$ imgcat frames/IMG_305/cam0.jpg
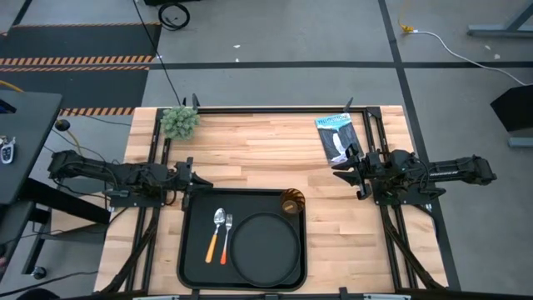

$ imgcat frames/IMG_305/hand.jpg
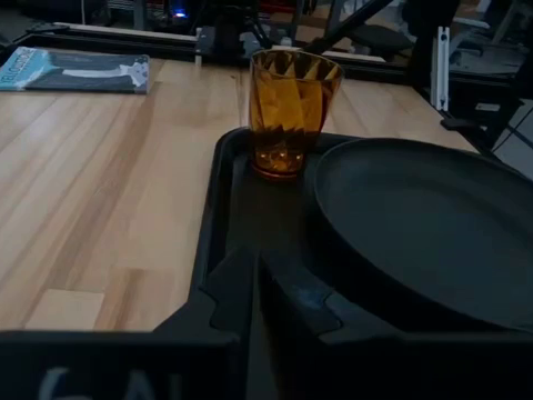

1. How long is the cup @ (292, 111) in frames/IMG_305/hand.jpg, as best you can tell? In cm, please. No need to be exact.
About 13cm
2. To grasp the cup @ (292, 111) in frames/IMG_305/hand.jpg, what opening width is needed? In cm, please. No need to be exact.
About 8cm
